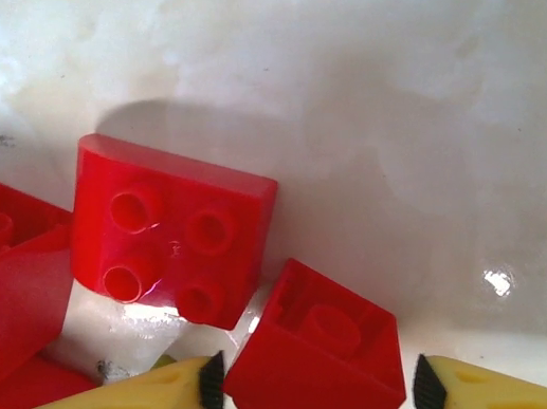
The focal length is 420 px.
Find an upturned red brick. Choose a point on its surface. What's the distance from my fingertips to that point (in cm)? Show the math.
Where the fingertips would meet: pixel (319, 376), depth: about 9.3 cm
Upturned red brick: pixel (316, 357), depth: about 8.2 cm
Forward = object depth - fingertip depth = 8.2 - 9.3 = -1.1 cm
Right of the fingertips: about -0.1 cm
Down from the fingertips: about -0.8 cm
Straight-line distance = sqrt(forward^2 + right^2 + down^2) = sqrt((-1.1)^2 + (-0.1)^2 + (-0.8)^2) = 1.4 cm
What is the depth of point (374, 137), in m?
0.096
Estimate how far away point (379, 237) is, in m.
0.102
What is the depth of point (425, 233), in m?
0.101
